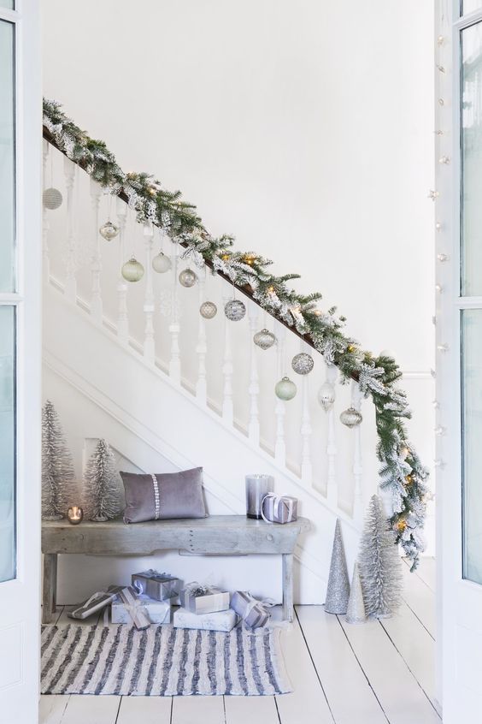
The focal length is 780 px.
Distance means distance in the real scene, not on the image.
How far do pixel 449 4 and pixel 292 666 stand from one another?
2155 mm

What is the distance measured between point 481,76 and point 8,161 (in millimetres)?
1317

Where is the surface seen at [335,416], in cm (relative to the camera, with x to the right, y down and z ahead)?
(50, 29, 414)

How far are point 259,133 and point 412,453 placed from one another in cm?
198

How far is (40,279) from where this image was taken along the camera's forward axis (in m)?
2.24

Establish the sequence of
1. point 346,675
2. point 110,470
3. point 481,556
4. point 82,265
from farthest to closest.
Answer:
point 82,265, point 110,470, point 346,675, point 481,556

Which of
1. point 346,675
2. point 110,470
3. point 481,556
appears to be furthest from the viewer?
point 110,470

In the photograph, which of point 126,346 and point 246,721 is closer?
point 246,721

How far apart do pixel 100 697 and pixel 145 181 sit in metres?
1.94

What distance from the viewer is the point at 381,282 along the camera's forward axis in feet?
13.9

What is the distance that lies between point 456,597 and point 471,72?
146cm

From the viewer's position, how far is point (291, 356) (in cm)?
416

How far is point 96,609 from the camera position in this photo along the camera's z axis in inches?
120

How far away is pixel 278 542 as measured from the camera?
3125 millimetres

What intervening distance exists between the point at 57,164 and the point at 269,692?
2861mm

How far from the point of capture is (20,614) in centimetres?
216

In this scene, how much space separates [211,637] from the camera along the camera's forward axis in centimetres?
290

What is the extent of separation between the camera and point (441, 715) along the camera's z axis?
2.31 meters

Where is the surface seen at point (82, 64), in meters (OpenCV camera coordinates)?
(-0.83, -1.55, 4.06)

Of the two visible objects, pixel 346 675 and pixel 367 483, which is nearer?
pixel 346 675

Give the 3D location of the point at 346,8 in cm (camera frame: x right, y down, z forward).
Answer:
(57, -189, 416)

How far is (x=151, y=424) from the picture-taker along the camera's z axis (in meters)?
3.31
